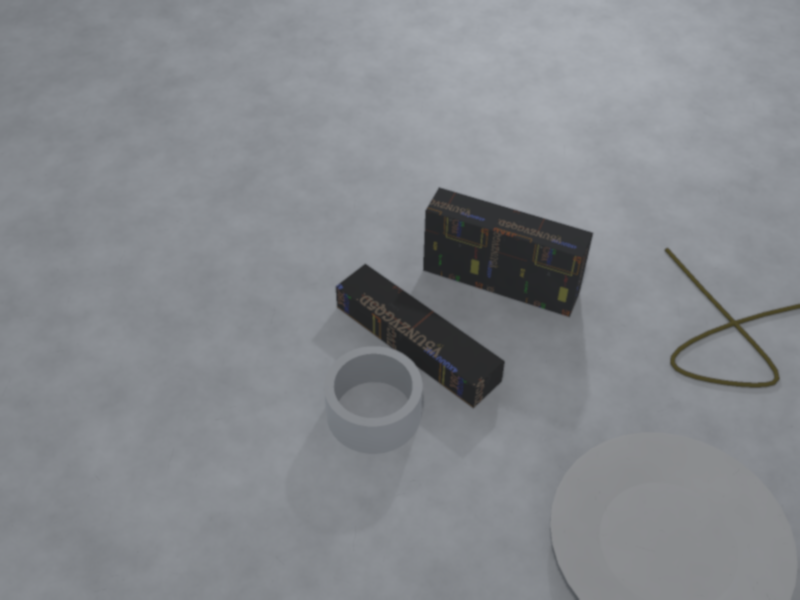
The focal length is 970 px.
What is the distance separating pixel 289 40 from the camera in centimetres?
138.2

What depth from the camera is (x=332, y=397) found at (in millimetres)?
924

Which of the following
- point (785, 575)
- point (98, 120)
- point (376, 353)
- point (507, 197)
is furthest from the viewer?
point (98, 120)

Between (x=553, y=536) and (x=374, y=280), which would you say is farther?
(x=374, y=280)

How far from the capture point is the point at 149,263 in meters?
1.099

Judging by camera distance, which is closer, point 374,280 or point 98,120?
point 374,280

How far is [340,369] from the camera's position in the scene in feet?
3.109

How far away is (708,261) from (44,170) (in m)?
0.804

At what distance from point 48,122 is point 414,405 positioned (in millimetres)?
667

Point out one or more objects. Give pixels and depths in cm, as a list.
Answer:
- box (420,335): 98.8 cm

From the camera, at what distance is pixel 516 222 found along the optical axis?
3.320 ft

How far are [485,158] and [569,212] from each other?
0.442 feet

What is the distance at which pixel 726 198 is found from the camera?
1.177 meters

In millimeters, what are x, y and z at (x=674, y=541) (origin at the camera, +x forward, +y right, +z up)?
(878, 248, -218)

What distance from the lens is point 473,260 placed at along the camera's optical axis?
1.049 metres

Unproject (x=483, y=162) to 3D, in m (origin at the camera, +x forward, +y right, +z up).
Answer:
(1.216, 0.104, 0.172)

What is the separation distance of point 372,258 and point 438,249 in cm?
8.8

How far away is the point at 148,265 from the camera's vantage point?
1.097 m
